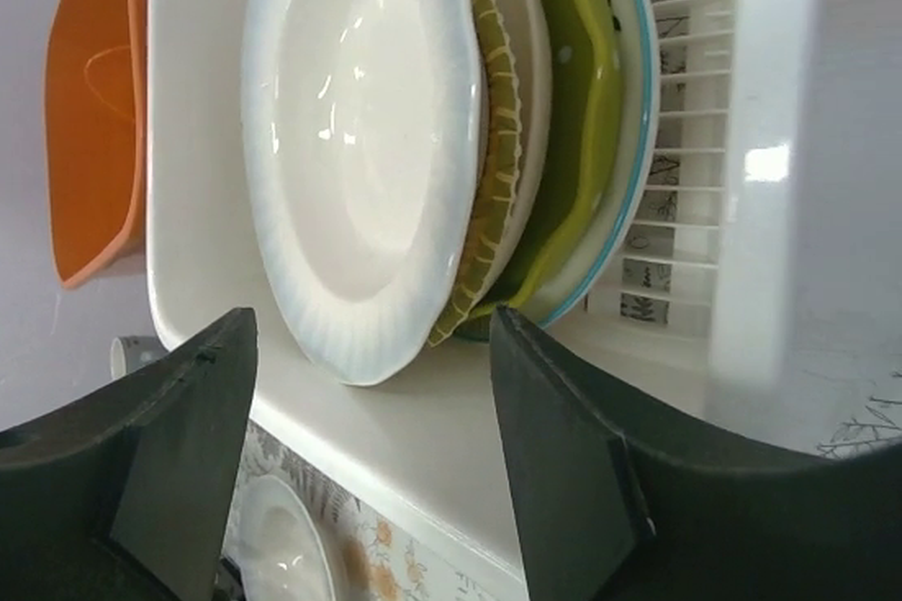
(1) You're trying to reach the yellow-green plate at 586,69. Move left or right?
[a] left
[b] right
Solution: [b] right
(2) Does the TCP fall short of the yellow-green plate at 586,69 after 0.19 meters along its heading?
[a] Yes
[b] No
Solution: [b] No
(3) how far ahead of the gripper tips is the white plate at 362,58 along its axis
[a] 0.286 meters
[b] 0.149 meters
Solution: [b] 0.149 meters
(4) Is the gripper lined up with the white plate at 362,58 to within 0.017 meters?
[a] Yes
[b] No
Solution: [b] No
